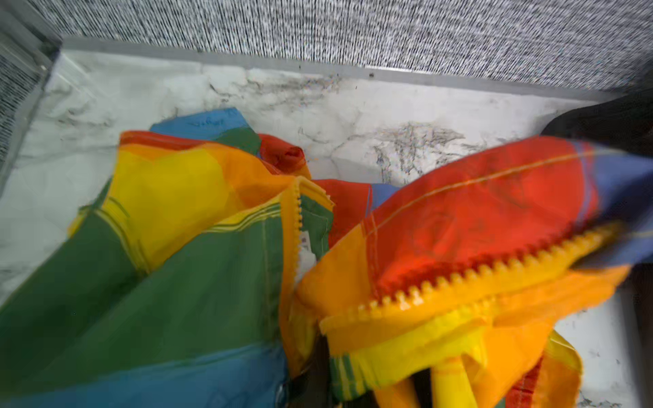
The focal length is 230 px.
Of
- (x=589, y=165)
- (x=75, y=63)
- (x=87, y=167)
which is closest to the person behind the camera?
(x=589, y=165)

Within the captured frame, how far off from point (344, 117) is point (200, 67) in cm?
16.8

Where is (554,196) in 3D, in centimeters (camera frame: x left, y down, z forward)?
(-5.5, -0.3, 5.6)

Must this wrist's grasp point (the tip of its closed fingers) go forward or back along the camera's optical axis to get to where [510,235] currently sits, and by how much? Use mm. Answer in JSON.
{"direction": "back", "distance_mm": 35}

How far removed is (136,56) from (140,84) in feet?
0.118

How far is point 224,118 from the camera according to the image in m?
0.207

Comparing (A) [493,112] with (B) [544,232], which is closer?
(B) [544,232]

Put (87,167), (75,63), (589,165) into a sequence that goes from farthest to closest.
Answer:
1. (75,63)
2. (87,167)
3. (589,165)

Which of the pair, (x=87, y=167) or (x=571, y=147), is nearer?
(x=571, y=147)

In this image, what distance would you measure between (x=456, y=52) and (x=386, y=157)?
0.573 ft

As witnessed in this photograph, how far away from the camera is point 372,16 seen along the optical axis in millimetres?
256

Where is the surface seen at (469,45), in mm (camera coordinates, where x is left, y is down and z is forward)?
(-168, -190, 283)

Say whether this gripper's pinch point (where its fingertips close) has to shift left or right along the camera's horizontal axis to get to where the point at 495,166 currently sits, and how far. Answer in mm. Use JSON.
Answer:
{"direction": "right", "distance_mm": 45}

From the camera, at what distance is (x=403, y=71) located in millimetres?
286

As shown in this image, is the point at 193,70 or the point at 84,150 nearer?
the point at 84,150

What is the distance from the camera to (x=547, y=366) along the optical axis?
6.44 inches

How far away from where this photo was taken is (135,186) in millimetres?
127

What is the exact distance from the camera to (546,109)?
0.287 metres

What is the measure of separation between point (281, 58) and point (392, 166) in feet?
0.595

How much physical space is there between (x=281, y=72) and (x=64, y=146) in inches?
8.59

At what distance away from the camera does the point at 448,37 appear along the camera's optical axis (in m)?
0.276

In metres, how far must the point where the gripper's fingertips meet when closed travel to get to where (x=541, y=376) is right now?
0.177

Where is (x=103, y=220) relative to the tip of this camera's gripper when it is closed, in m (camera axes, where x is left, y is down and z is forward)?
(0.122, -0.045, 0.027)

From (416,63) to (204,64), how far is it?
0.258 meters

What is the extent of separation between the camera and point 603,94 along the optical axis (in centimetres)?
33.2

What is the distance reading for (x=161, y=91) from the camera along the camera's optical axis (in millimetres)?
239

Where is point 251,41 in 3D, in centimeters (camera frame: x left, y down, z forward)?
(9.8, -18.3, 26.7)
